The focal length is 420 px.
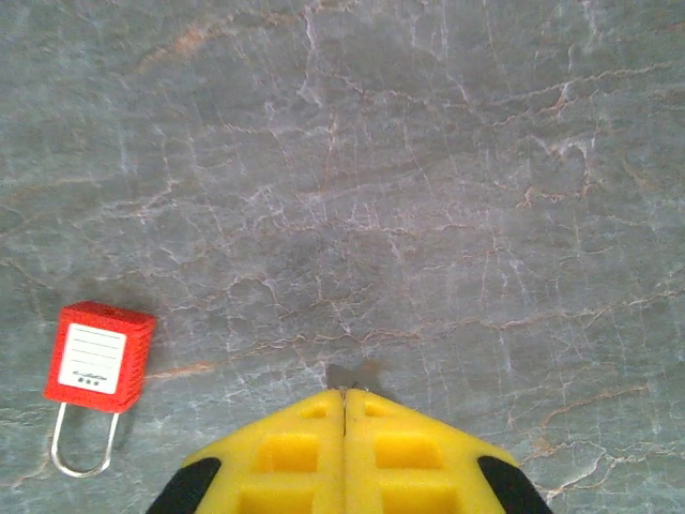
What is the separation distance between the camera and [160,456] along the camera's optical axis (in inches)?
8.70

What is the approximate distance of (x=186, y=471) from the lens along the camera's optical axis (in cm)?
6.0

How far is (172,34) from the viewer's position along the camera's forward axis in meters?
0.211

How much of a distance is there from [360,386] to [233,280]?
87mm

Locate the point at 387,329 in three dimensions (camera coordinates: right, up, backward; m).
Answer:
(0.022, -0.040, -0.222)

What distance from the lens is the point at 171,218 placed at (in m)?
0.215

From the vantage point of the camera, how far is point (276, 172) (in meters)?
0.216

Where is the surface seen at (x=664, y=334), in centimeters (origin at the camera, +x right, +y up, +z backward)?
(17.4, -4.5, -22.8)

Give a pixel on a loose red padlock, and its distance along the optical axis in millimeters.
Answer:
(100, 357), 197 millimeters

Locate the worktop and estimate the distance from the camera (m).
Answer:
(450, 161), 0.219 m

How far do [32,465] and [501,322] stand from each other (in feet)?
0.852

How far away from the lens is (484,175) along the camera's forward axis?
22.0 centimetres

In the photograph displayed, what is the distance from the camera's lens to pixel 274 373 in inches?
8.70

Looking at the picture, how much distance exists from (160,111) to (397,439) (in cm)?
20.4

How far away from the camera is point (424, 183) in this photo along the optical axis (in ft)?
0.718

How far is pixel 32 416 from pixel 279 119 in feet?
0.663
